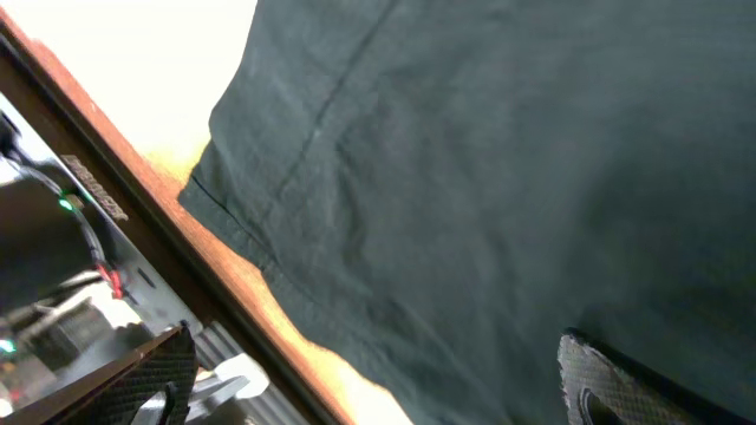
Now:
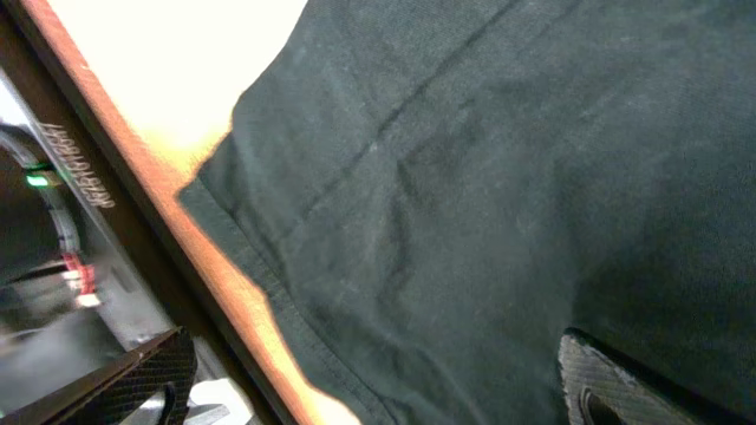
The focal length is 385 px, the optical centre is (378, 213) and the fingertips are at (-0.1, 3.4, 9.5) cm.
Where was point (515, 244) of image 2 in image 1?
[436, 195]
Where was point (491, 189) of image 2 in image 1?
[407, 152]
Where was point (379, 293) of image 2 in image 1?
[344, 251]
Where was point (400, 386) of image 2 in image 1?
[376, 328]
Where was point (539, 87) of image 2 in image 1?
[418, 68]
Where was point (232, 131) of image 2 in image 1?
[212, 139]
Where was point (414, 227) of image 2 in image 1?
[359, 192]
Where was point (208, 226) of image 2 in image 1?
[206, 219]
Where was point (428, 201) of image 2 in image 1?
[365, 169]
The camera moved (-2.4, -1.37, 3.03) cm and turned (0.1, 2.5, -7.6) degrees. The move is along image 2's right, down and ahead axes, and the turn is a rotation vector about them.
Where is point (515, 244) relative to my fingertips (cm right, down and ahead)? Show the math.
Match in image 1: (436, 195)
Lens distortion: small
Without the rotation = (436, 195) rotated by (-0.1, -2.5, 7.6) degrees = (421, 202)
Shift in x = 421 − 515 = -94 px
Pixels from centre = 421 − 378 = 43 px
Depth = (focal length × move right − pixels from centre × move ahead) / shift = (385 × (-2.4) − 43 × 3.03) / (-94) = (-924 − 130.29) / (-94) = -1054.29 / (-94) = 11.2 cm
Right of the camera = (x − centre x) × depth / focal length = (515 − 378) × 11.2 / 385 = 4.0 cm
Down from the camera = (y − centre y) × depth / focal length = (244 − 213) × 11.2 / 385 = 0.9 cm
From the fingertips = (right, down, depth) − fingertips = (4.0, 0.9, 11.2) − (-0.1, 3.4, 9.5) = (4.1, -2.5, 1.7) cm
Between the fingers? no
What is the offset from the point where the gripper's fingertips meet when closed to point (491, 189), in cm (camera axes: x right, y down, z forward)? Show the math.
Match in image 1: (407, 152)
Lens distortion: small
Without the rotation = (407, 152) rotated by (-0.1, -2.5, 7.6) degrees = (398, 156)
Shift in x = 398 − 491 = -93 px
Pixels from centre = 398 − 378 = 20 px
Depth = (focal length × move right − pixels from centre × move ahead) / shift = (385 × (-2.4) − 20 × 3.03) / (-93) = (-924 − 60.6) / (-93) = -984.6 / (-93) = 10.6 cm
Right of the camera = (x − centre x) × depth / focal length = (491 − 378) × 10.6 / 385 = 3.1 cm
Down from the camera = (y − centre y) × depth / focal length = (189 − 213) × 10.6 / 385 = -0.7 cm
From the fingertips = (right, down, depth) − fingertips = (3.1, -0.7, 10.6) − (-0.1, 3.4, 9.5) = (3.2, -4.1, 1.1) cm
Between the fingers? no
